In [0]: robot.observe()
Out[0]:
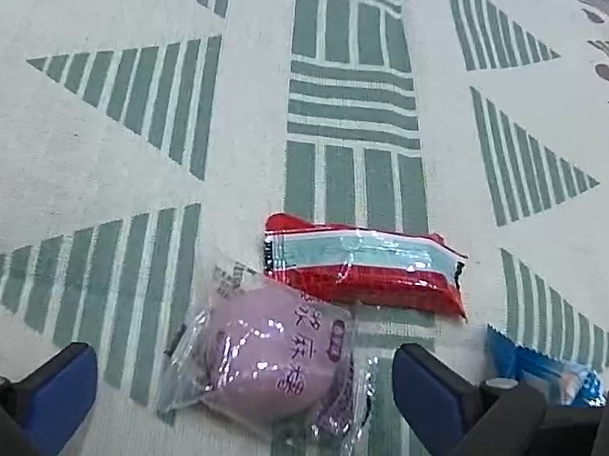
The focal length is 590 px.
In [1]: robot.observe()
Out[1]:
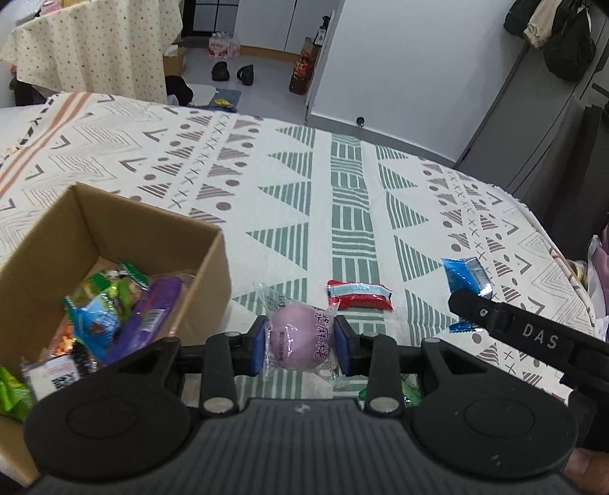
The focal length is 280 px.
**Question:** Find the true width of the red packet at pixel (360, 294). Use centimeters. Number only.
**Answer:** 2.5

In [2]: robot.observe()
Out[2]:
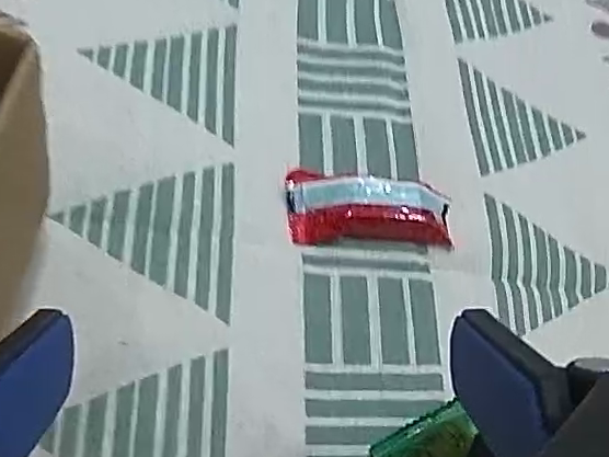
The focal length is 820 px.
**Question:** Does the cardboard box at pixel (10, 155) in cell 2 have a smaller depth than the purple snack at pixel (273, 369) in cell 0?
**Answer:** no

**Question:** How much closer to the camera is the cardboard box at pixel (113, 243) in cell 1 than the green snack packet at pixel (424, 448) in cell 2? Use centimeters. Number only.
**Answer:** 4.6

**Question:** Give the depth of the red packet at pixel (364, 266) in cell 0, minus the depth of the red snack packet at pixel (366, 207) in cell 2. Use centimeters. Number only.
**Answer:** -14.1

